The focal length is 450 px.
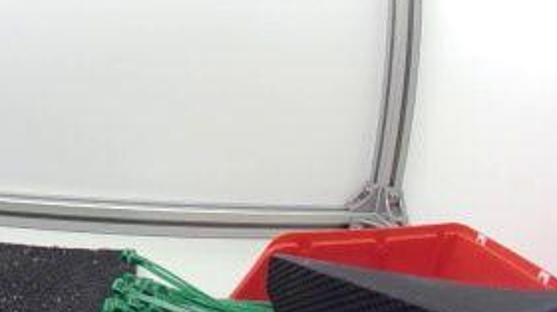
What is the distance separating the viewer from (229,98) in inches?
24.72

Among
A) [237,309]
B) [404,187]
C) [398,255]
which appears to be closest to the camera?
[237,309]

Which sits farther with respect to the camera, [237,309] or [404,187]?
[404,187]

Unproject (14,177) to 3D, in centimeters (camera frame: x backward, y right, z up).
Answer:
(-55.7, -36.6, -3.3)

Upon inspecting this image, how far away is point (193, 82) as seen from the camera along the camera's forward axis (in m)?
0.61

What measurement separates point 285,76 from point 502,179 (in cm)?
33.2

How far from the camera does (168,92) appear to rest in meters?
0.60

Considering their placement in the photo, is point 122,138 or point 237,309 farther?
point 122,138

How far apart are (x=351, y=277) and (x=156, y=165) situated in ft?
1.87

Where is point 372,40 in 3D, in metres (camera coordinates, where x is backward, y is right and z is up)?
(-0.675, 0.152, 0.172)

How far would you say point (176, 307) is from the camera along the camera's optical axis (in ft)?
0.85

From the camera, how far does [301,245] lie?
1.095 feet

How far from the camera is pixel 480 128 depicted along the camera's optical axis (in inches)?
20.65

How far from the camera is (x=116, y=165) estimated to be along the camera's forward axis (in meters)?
0.60

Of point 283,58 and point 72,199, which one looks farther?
point 283,58

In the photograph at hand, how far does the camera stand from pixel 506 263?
33.0cm

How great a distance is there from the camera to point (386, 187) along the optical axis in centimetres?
68.0

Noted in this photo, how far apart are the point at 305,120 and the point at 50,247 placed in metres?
0.40

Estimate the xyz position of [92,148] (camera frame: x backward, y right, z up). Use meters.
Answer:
(-0.583, -0.254, 0.011)

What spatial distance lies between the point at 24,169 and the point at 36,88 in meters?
0.12

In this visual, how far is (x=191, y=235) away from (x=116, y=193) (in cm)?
12.4

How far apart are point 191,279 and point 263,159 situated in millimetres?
230

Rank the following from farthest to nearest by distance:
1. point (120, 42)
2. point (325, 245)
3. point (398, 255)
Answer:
point (120, 42)
point (398, 255)
point (325, 245)
